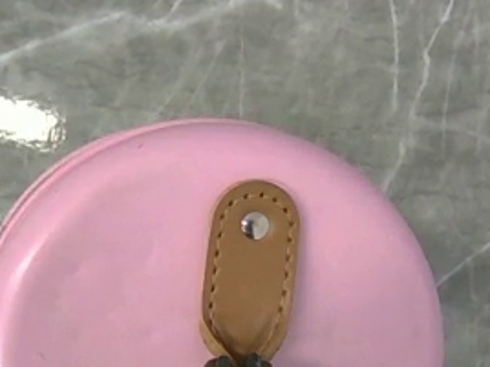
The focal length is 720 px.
How far does the brown leather strap at pixel (247, 289) lie from the point of view of this shot? Answer: ~0.15 metres
Planning a pinch grasp on the brown leather strap at pixel (247, 289): how wide is it? Answer: ~0.02 metres
how long the brown leather strap at pixel (247, 289) is? Answer: ~0.04 metres
